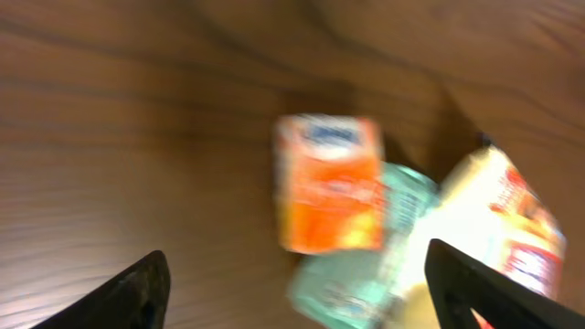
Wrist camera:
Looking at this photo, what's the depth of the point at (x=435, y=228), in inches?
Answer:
8.2
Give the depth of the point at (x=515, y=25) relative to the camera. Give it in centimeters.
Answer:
27.0
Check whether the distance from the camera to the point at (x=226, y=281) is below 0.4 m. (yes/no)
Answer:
yes
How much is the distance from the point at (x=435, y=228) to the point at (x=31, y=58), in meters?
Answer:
0.256
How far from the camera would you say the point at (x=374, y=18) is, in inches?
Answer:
8.4
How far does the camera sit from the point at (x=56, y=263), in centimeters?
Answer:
14.9
